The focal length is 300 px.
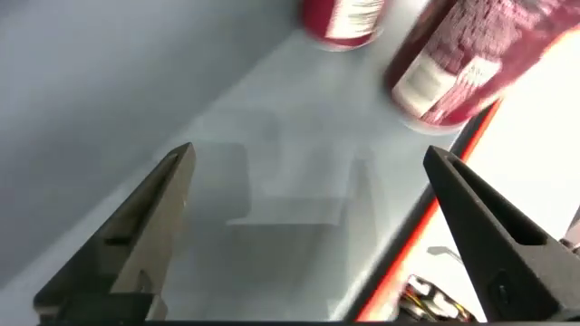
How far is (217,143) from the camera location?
0.168 m

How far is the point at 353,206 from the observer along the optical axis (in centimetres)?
16.2

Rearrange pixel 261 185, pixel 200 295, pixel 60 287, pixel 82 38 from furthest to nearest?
pixel 82 38
pixel 261 185
pixel 200 295
pixel 60 287

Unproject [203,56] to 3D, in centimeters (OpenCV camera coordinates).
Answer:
(-5.6, -7.3, 19.0)

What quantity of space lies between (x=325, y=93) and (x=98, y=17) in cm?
15.8

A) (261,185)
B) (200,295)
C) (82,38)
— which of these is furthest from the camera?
(82,38)

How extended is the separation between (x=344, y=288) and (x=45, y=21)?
24.3cm

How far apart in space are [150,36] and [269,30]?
0.078m

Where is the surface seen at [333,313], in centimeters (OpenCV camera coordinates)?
(2.1, 6.9, 14.2)

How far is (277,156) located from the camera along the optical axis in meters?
0.169

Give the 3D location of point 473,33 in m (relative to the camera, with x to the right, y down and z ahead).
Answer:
(0.080, -0.060, 0.128)

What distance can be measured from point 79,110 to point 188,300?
0.124 metres

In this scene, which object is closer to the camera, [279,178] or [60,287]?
[60,287]

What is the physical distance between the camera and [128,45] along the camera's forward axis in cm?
18.7

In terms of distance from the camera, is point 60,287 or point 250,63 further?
point 250,63

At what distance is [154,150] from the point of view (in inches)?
6.43

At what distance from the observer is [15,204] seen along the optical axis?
0.147 m

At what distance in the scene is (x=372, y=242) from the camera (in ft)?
0.510

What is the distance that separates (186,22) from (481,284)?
0.216 meters

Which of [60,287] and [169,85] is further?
[169,85]

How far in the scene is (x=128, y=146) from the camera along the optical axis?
0.535 ft

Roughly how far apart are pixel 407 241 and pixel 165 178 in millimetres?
129

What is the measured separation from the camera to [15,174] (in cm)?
15.2
